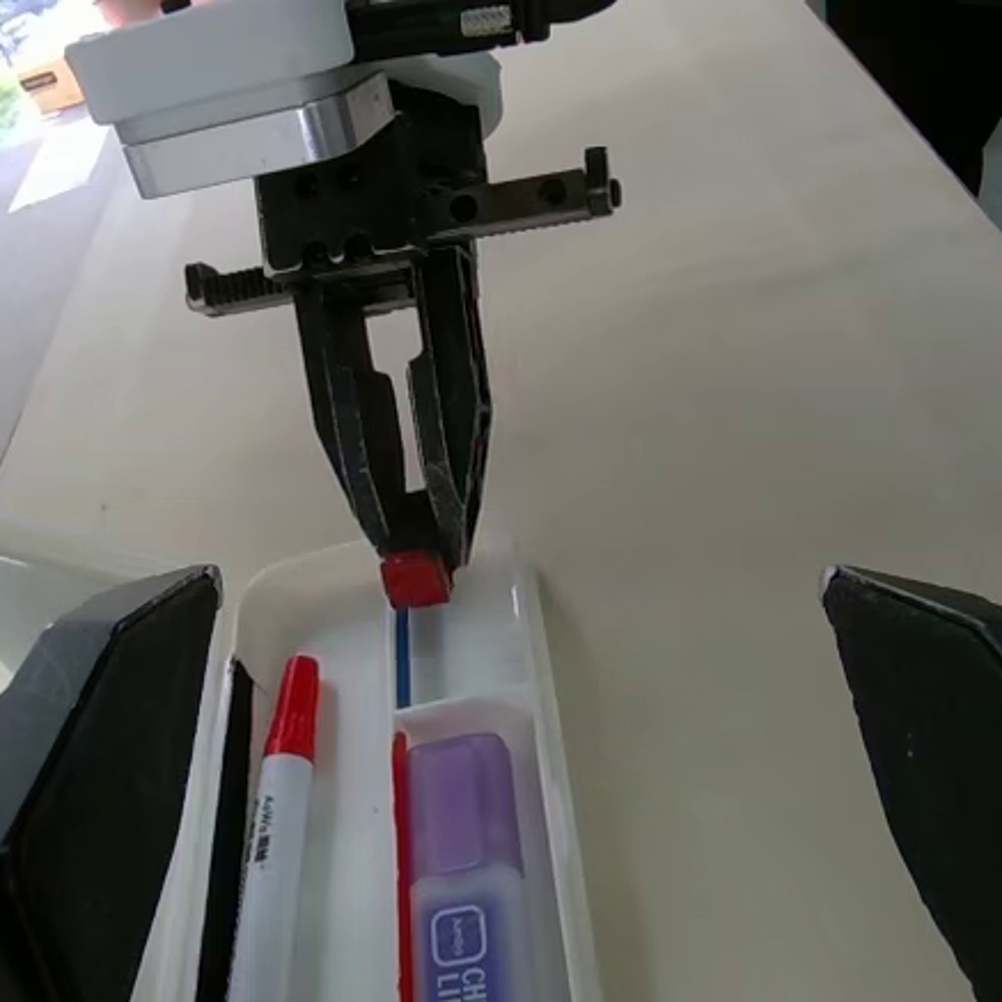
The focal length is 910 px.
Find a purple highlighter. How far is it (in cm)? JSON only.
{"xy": [466, 895], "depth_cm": 19.5}
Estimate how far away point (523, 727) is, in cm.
22.9
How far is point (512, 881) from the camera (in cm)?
19.8
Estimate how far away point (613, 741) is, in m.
0.22
